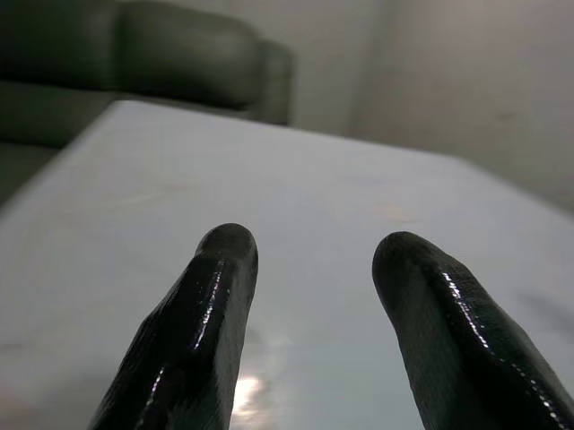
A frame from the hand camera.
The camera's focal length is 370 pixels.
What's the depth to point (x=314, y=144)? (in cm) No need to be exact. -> 75 centimeters.
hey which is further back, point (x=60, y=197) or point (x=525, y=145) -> Point (x=525, y=145).
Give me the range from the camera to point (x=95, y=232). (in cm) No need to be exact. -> 28 centimeters.
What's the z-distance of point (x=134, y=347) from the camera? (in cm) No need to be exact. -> 6 centimeters.
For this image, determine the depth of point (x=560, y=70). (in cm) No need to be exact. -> 83 centimeters.
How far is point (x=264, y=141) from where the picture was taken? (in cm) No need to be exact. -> 72 centimeters.
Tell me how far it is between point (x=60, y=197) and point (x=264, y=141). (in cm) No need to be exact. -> 46 centimeters.
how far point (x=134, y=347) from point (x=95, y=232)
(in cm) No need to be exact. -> 25 centimeters.
